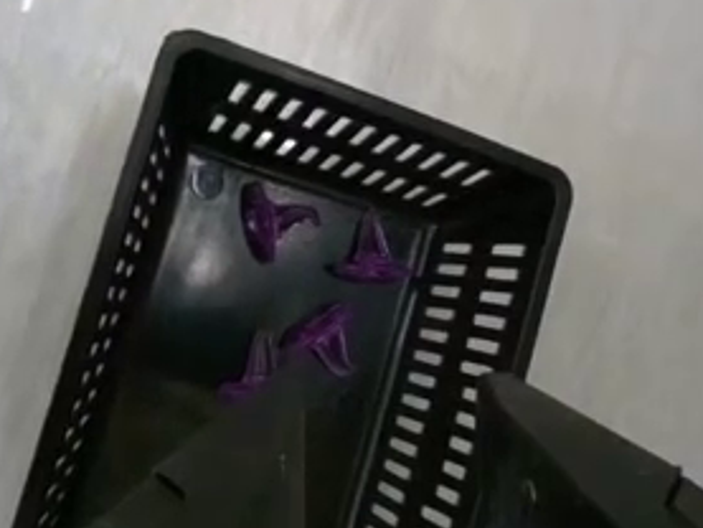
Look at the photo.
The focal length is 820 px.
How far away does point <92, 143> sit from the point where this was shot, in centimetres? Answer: That's 23.2 centimetres.
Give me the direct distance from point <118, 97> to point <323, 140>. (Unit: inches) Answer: About 2.5 inches.
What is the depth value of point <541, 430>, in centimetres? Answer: Depth: 8.7 centimetres.
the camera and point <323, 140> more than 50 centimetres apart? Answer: no
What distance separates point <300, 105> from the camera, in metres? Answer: Maybe 0.205 metres.
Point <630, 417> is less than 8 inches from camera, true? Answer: no
